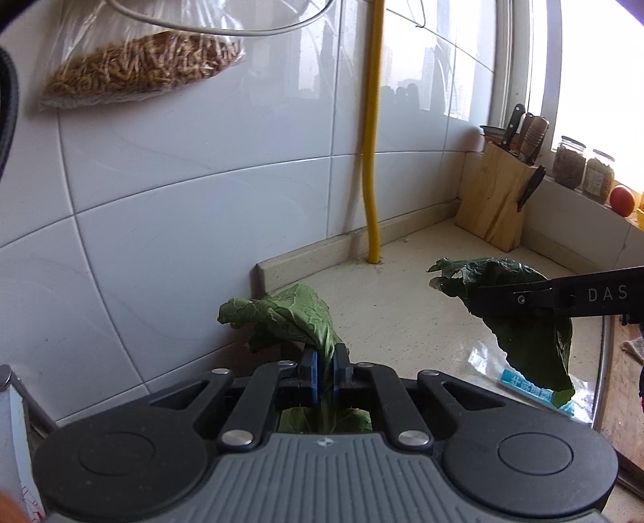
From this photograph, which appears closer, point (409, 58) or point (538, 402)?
point (538, 402)

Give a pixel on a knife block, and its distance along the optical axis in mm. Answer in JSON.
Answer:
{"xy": [493, 201], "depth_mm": 552}

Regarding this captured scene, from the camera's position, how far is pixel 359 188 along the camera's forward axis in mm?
459

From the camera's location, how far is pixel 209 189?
1.006ft

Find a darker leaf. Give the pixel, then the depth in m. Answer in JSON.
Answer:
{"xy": [523, 326], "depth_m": 0.160}

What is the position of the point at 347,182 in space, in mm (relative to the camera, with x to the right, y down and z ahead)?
(37, -144, 436)

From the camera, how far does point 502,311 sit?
166 millimetres

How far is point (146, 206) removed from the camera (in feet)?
0.876

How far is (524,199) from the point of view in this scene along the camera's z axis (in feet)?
1.662

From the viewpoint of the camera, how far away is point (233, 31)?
19.4cm

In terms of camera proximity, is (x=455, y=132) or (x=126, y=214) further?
(x=455, y=132)

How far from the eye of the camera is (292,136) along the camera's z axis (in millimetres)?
341

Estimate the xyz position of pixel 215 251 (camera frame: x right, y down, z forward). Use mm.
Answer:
(-130, -32, 349)

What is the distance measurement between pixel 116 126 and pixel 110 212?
86mm

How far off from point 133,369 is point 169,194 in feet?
0.769

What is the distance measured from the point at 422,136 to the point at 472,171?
0.784ft

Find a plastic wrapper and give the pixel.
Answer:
[523, 384]

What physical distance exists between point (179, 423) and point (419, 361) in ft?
0.982

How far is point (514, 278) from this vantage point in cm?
17.0

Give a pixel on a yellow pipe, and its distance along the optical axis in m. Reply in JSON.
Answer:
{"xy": [369, 159], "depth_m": 0.421}

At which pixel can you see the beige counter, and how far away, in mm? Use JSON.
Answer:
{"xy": [403, 306], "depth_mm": 399}

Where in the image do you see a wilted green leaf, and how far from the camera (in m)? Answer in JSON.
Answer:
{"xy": [286, 318], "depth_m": 0.152}

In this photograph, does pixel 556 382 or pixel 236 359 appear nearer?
pixel 556 382
